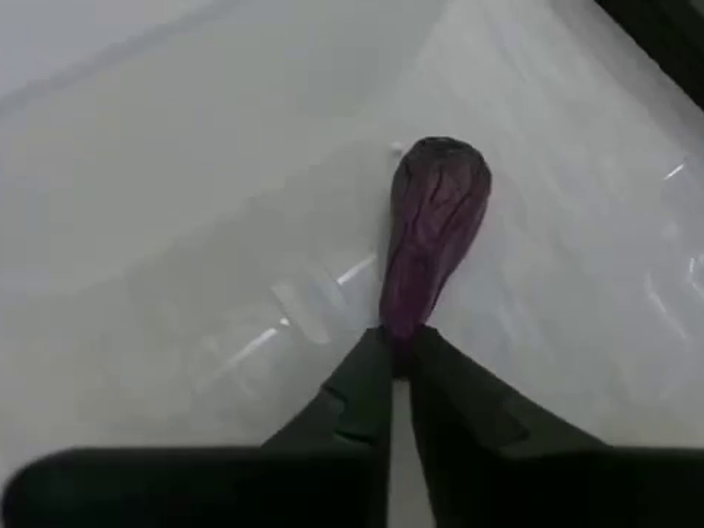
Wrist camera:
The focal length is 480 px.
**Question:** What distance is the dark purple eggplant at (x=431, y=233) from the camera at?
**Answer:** 4.2 in

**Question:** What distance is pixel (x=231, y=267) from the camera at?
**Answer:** 4.7 in

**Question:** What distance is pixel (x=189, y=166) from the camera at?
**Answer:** 5.0 in

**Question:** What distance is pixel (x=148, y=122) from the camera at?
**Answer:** 5.1 in

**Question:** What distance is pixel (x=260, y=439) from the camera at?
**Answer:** 4.3 in

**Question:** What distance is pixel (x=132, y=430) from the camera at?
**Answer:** 4.3 in

